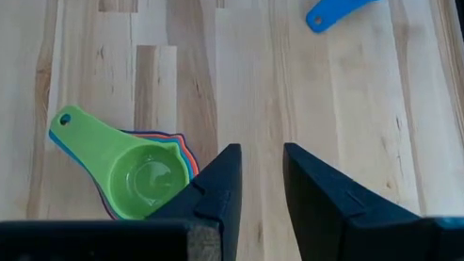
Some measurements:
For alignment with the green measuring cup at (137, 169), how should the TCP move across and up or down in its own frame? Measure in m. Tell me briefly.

Shift 0.095 metres left and 0.089 metres down.

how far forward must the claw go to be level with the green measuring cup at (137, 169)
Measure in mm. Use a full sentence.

The forward offset of the green measuring cup at (137, 169) from the gripper's fingertips along the gripper's axis is 130 millimetres.

